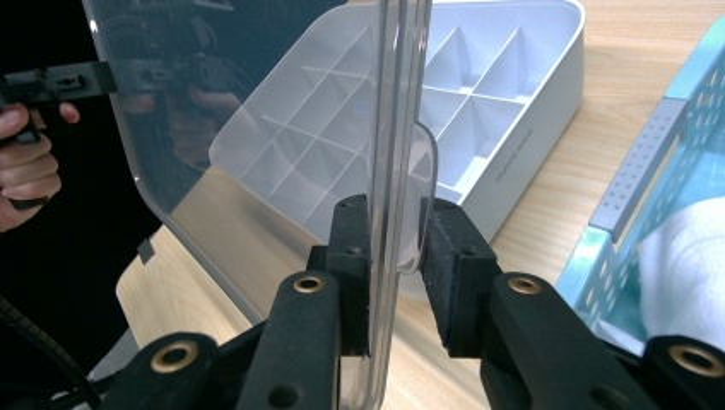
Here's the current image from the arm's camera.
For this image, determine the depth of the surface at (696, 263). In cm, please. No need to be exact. approximately 16 cm
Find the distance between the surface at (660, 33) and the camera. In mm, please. approximately 299 mm
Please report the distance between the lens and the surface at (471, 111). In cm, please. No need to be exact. approximately 30 cm
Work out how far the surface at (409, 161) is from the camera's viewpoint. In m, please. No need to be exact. approximately 0.08 m
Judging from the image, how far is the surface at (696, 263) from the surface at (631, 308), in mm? approximately 64 mm
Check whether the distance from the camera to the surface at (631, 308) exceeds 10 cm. yep
